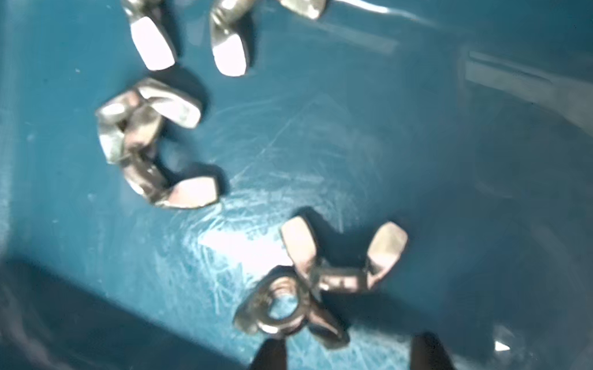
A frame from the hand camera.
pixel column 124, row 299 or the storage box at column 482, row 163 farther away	pixel column 124, row 299
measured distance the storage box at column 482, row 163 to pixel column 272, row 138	2.2 inches
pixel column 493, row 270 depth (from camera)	3.9 inches
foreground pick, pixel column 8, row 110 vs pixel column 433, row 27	pixel column 433, row 27
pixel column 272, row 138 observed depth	4.3 inches
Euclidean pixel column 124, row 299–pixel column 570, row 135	5.5 inches
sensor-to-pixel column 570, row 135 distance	3.3 inches
